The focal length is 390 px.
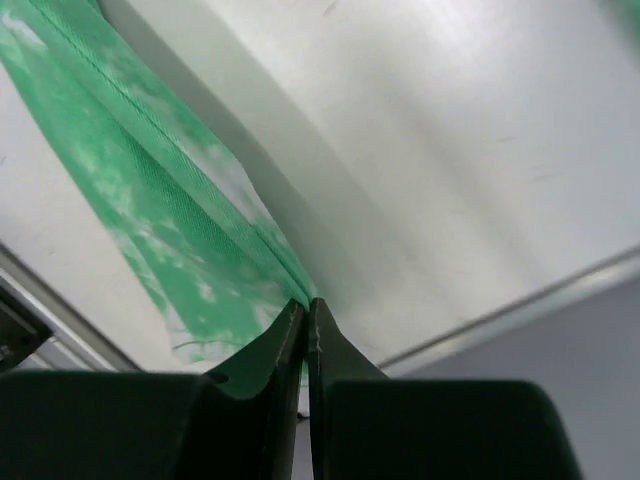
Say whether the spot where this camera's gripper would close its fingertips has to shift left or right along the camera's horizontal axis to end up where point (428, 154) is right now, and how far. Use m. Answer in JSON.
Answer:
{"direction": "right", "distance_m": 0.054}

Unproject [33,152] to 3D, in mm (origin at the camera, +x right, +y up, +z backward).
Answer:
(-150, 49, -203)

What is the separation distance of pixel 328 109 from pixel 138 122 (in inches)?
3.10

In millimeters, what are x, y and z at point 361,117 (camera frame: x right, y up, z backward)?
(18, 55, -168)

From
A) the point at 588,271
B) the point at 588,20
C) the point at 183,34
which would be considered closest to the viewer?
the point at 588,20

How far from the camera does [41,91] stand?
17.7 cm

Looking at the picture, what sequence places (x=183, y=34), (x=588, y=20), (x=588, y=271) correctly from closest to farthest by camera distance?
1. (x=588, y=20)
2. (x=183, y=34)
3. (x=588, y=271)

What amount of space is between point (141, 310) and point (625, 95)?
0.273 m

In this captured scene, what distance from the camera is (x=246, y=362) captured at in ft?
0.244

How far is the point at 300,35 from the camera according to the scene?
15.5cm

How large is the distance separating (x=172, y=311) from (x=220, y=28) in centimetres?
15.4

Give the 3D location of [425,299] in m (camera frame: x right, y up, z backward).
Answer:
(0.057, -0.029, -0.211)

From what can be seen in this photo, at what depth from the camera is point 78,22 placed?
0.153 meters

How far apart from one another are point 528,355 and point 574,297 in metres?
0.038

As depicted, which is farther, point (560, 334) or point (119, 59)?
point (560, 334)

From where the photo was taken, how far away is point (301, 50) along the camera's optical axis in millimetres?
158

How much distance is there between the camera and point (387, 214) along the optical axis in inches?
7.44

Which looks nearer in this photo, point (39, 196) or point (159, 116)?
point (159, 116)

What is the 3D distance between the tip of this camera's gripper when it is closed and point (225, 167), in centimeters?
6.2

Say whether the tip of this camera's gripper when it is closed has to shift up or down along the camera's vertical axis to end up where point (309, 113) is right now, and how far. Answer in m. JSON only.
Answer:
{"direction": "up", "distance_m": 0.074}

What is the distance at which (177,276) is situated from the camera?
8.22 inches

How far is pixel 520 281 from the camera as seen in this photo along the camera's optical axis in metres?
0.197

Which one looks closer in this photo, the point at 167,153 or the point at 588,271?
the point at 167,153

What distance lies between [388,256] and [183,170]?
0.106 metres

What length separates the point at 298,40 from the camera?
6.16 inches

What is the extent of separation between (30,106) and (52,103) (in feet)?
0.035

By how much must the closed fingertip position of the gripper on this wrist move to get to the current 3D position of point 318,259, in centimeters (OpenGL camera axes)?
(0.5, 0.9, -5.9)
